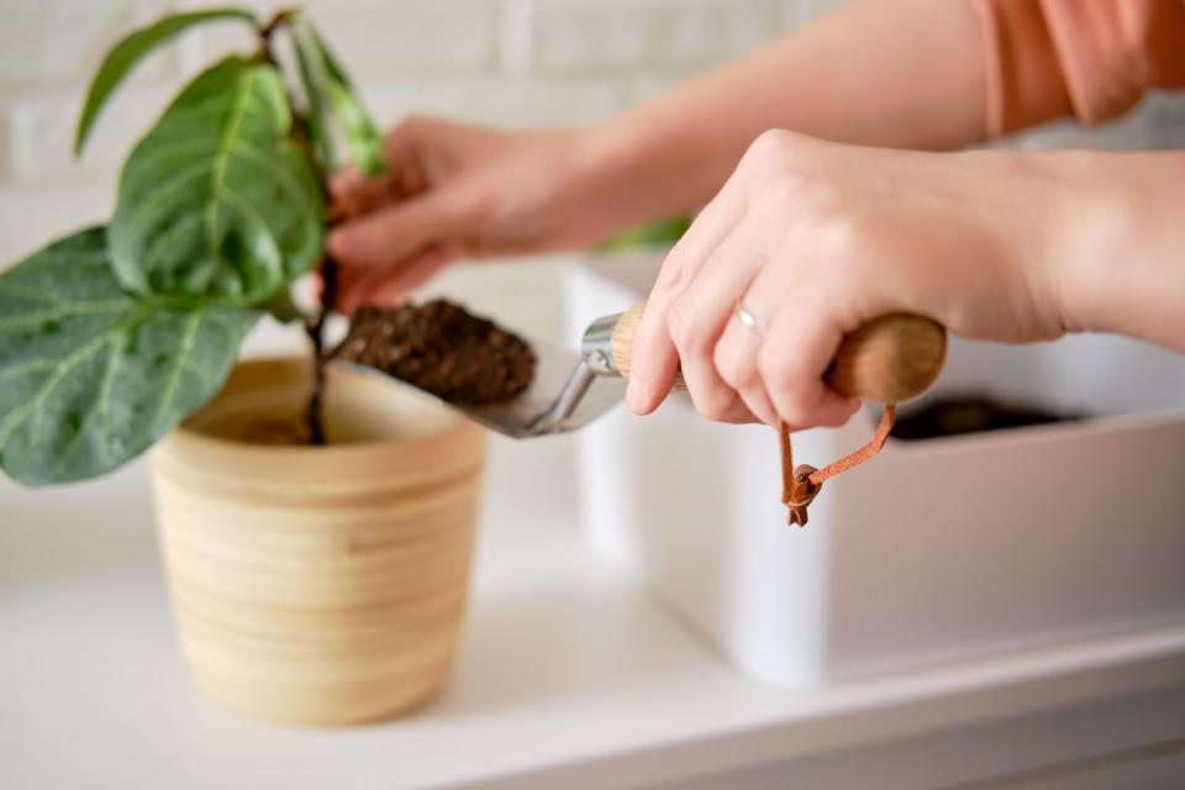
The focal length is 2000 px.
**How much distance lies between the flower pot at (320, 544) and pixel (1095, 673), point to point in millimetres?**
The distance from the flower pot at (320, 544) to pixel (1095, 673) is 364 mm.

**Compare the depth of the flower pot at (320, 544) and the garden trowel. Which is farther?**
Of the flower pot at (320, 544) and the garden trowel, the one sitting further away is the flower pot.

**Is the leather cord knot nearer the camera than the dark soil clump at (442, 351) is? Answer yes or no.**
Yes

